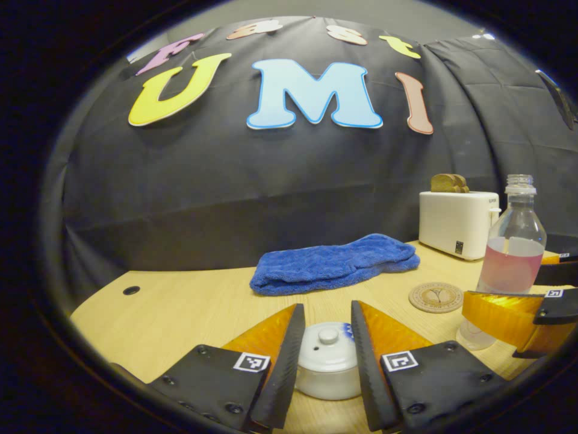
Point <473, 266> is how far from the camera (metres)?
roughly 0.263 metres
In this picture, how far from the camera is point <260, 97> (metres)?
roughly 0.442 metres
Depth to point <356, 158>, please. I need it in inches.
roughly 19.0 inches
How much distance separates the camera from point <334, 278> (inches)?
roughly 13.8 inches
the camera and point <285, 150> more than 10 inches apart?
yes
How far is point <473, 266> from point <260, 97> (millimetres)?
roughly 731 millimetres
